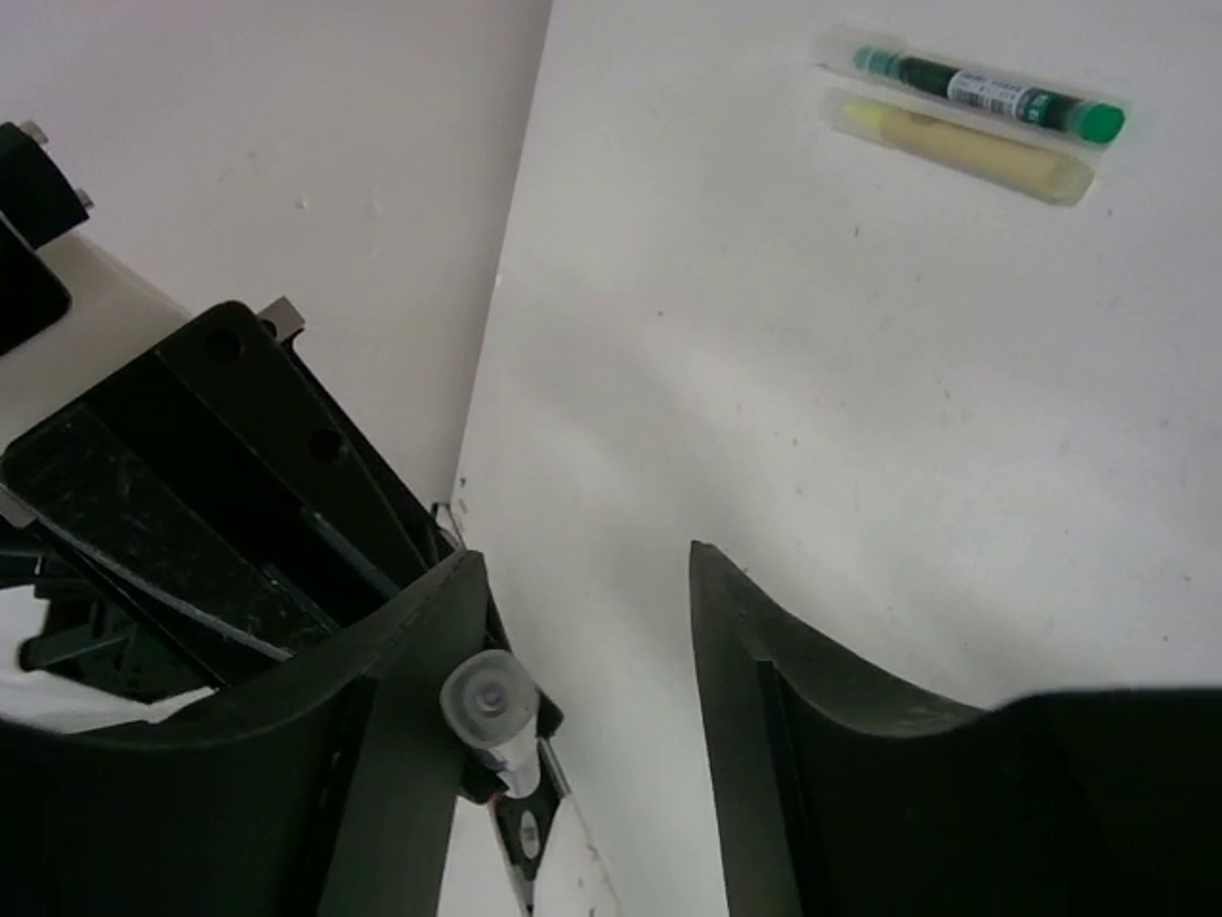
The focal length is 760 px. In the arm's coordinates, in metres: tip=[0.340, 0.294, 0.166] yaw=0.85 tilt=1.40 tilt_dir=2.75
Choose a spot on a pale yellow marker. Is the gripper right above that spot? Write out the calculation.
Pale yellow marker: at (1041, 172)
Going straight down, the gripper lands at: (1038, 601)
Error right in the image: about 0.033 m
Error up in the image: about 0.117 m
Image right, in the arm's axes = (cos(yaw), sin(yaw)) = (cos(0.85), sin(0.85)) = (0.660, 0.751)
Image up, in the arm's axes = (-sin(yaw), cos(yaw)) = (-0.751, 0.660)
Move = error right * image right + error up * image up = 0.033 * (0.660, 0.751) + 0.117 * (-0.751, 0.660) = (-0.066, 0.102) m
New position = tip + move = (0.340, 0.294) + (-0.066, 0.102) = (0.274, 0.396) m
Length of the move = sqrt((-0.066)^2 + 0.102^2) = 0.121 m
Lined up (within 0.02 m)? 0.121 >= 0.02, so no
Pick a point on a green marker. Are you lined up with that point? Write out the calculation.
Green marker: at (1093, 123)
Going straight down, the gripper lands at: (1038, 601)
Error right in the image: about 0.050 m
Error up in the image: about 0.120 m
Image right, in the arm's axes = (cos(yaw), sin(yaw)) = (cos(0.85), sin(0.85)) = (0.660, 0.751)
Image up, in the arm's axes = (-sin(yaw), cos(yaw)) = (-0.751, 0.660)
Move = error right * image right + error up * image up = 0.050 * (0.660, 0.751) + 0.120 * (-0.751, 0.660) = (-0.057, 0.117) m
New position = tip + move = (0.340, 0.294) + (-0.057, 0.117) = (0.283, 0.411) m
Length of the move = sqrt((-0.057)^2 + 0.117^2) = 0.130 m
Lined up (within 0.02 m)? 0.130 >= 0.02, so no
